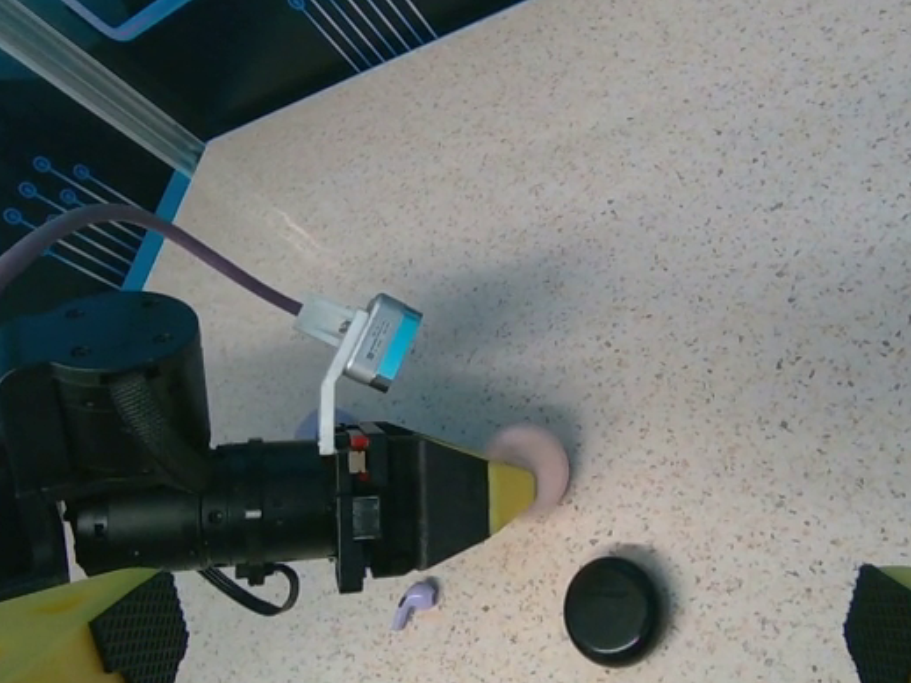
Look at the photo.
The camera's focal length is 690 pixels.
In its own camera frame, must the tool tip rise or drop to point straight at the black round case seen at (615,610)?
Answer:
Down
Measure how far the lilac earbud is from the gripper's fingertips.
Answer:
About 31 centimeters
How far ahead of the fingertips, in the direction they point, is the black round case?
Answer:
About 16 centimeters
For the black round case, what's the left/right correction for the gripper?
Answer:
Right by 5 centimeters
